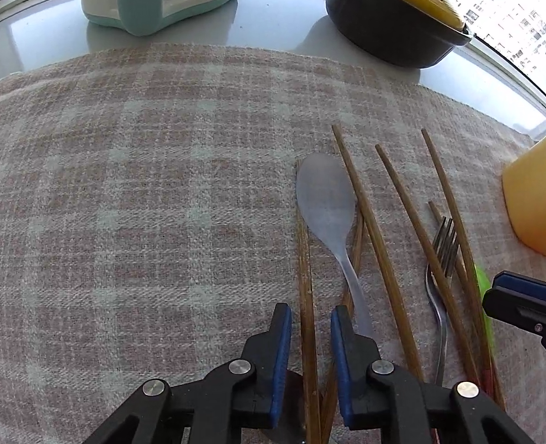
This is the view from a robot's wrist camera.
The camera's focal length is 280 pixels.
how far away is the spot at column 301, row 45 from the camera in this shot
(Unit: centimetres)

21.5

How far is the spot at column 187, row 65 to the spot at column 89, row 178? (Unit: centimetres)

10.4

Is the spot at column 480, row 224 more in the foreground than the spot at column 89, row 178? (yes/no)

no

